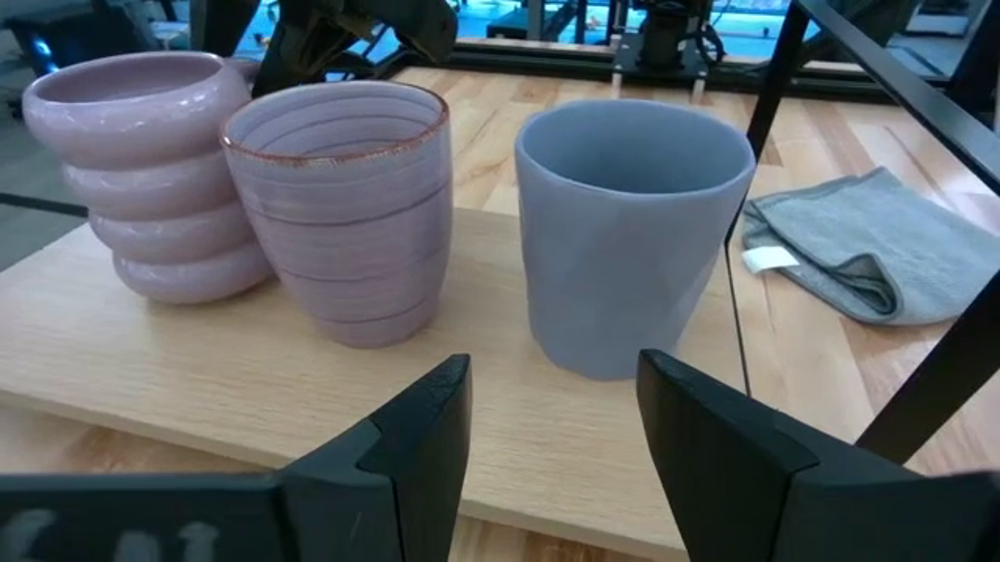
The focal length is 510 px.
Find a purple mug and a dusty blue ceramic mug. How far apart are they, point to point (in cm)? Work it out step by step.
Purple mug: pixel (349, 263), depth: about 20.3 cm
Dusty blue ceramic mug: pixel (636, 166), depth: about 23.3 cm
Gap across the image: about 13.2 cm
Depth gap = 23.3 - 20.3 = 3.0 cm
Straight-line distance = sqrt(gap across the image^2 + depth gap^2) = sqrt(13.2^2 + 3.0^2) = 13.5 cm
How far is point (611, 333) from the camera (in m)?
0.208
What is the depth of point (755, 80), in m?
0.692
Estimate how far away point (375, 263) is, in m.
0.208
